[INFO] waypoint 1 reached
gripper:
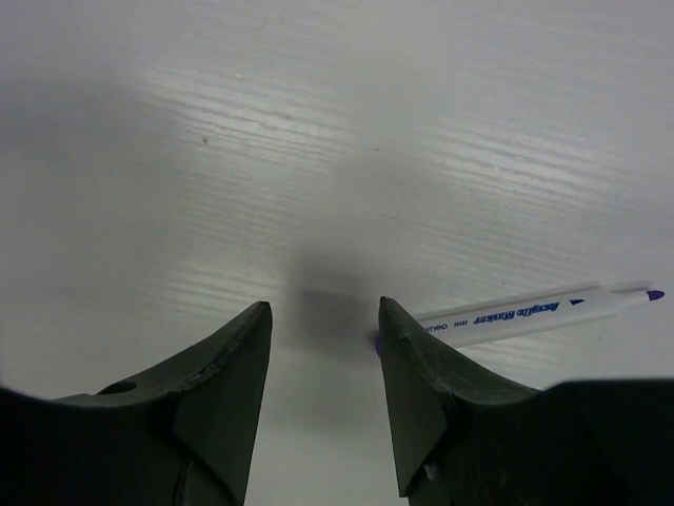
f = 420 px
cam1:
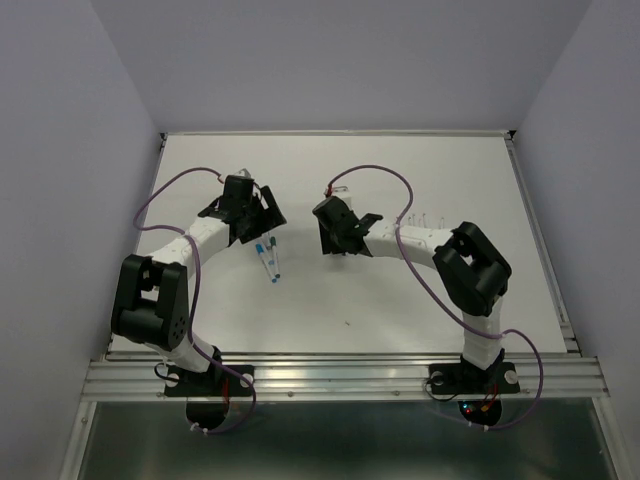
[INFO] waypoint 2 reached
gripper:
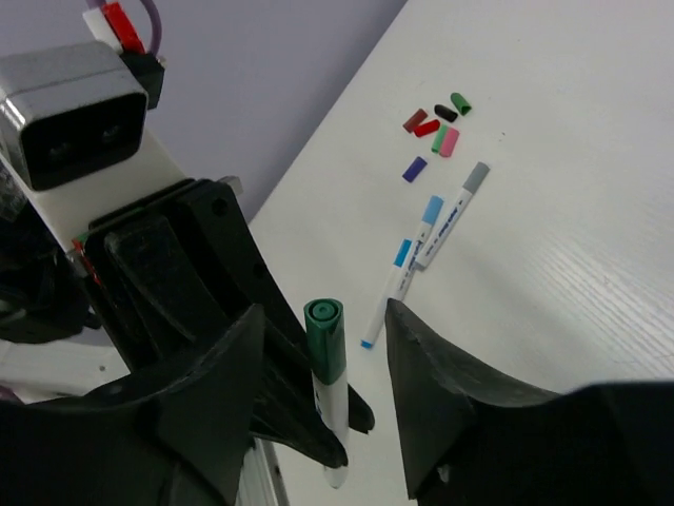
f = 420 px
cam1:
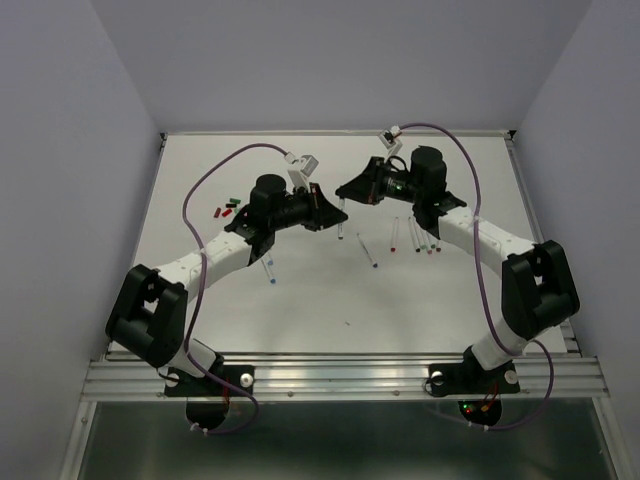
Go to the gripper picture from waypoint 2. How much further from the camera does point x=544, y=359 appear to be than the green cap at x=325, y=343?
About 161 millimetres.
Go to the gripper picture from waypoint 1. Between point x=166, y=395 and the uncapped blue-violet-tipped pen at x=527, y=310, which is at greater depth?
The uncapped blue-violet-tipped pen at x=527, y=310.
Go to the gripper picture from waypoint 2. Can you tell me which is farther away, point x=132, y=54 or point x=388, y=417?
Point x=388, y=417 is the farther one.
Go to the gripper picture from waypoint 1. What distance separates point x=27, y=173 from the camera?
168 millimetres or so.
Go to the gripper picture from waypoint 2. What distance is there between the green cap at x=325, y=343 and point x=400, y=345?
Somewhere around 42 millimetres.
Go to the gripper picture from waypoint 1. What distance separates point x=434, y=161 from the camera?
The camera is 160 millimetres from point x=434, y=161.
